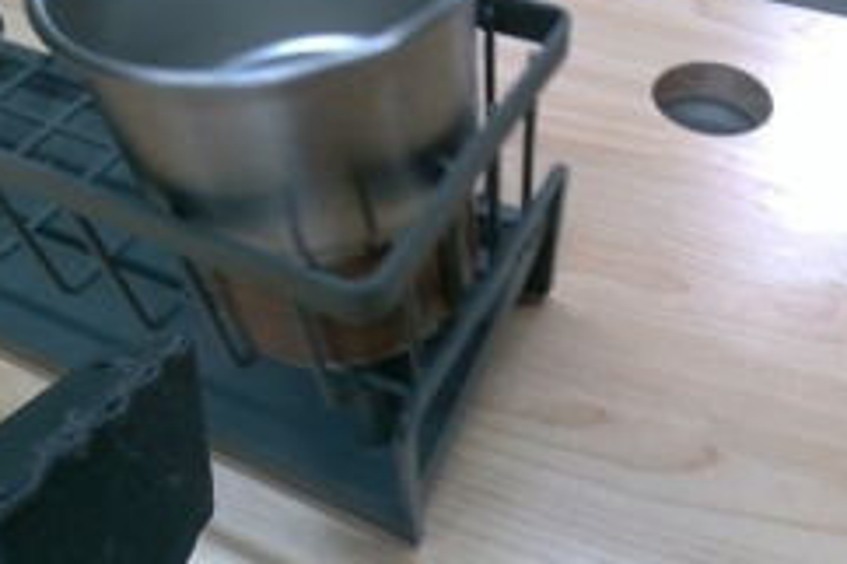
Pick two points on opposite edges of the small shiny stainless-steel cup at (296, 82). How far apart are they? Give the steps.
Real span ≈ 6.1 cm
Edge pixels: (89, 82), (474, 82)
Span in the image = 474 − 89 = 385 px
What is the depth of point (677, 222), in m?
0.274
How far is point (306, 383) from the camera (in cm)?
21.2
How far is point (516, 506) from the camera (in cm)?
20.9
